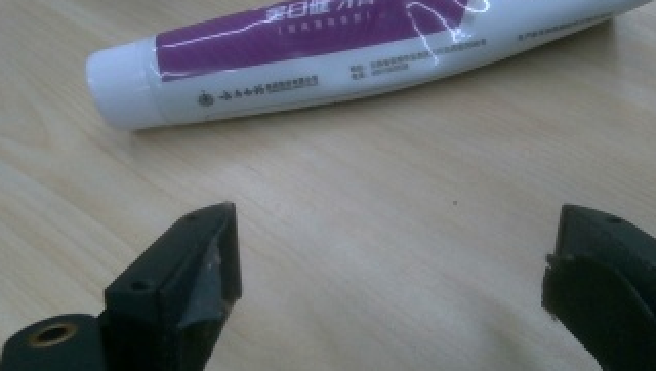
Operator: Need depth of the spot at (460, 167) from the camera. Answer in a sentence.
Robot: The spot at (460, 167) has a depth from the camera of 14.5 centimetres.
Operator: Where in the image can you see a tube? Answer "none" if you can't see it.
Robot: (361, 39)
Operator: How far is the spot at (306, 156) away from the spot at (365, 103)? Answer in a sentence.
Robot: The Euclidean distance from the spot at (306, 156) to the spot at (365, 103) measures 3.0 centimetres.
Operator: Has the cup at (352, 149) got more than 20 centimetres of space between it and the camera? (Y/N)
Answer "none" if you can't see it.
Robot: none
